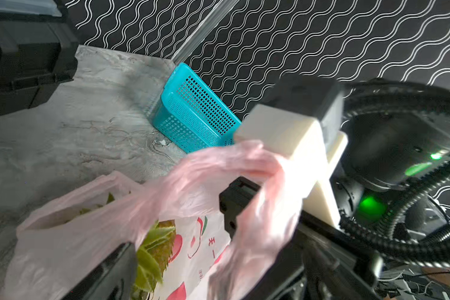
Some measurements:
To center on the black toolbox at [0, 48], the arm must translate left.
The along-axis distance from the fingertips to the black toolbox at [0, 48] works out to 180 mm.
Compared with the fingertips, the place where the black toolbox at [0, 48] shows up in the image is higher.
